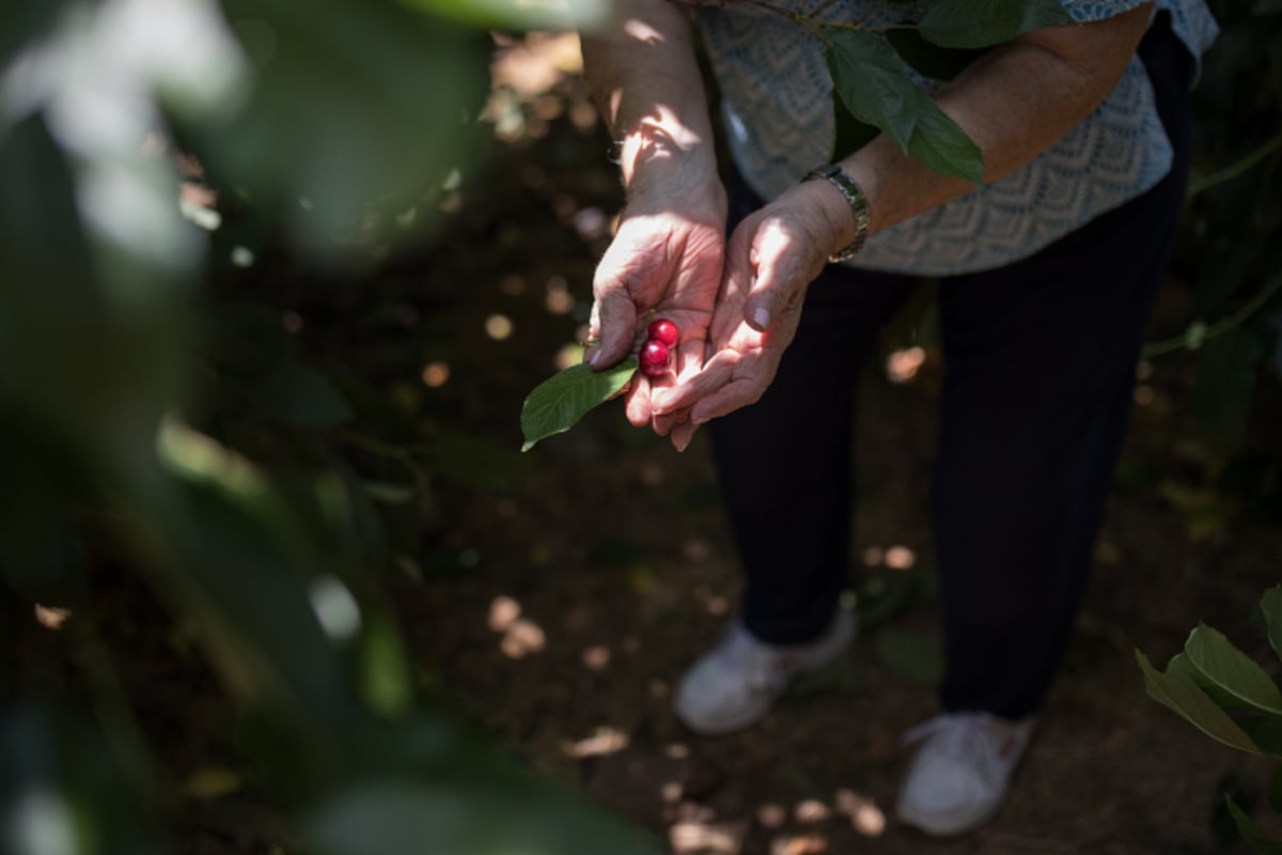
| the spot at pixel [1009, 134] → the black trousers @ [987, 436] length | 36 centimetres |
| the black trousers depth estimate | 163 centimetres |
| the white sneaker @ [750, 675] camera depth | 191 centimetres |
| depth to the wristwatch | 135 centimetres |
